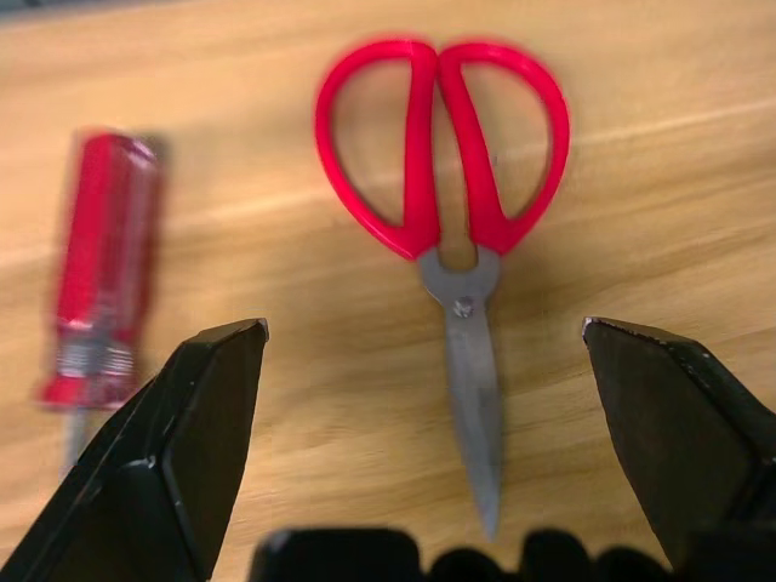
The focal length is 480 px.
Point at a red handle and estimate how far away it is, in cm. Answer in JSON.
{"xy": [410, 239], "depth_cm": 16.0}
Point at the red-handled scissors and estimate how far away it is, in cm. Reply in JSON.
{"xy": [462, 294], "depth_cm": 15.5}
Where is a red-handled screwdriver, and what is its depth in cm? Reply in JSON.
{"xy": [106, 272], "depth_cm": 14.9}
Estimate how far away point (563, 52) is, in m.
0.186
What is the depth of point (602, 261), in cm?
16.1
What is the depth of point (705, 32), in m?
0.186
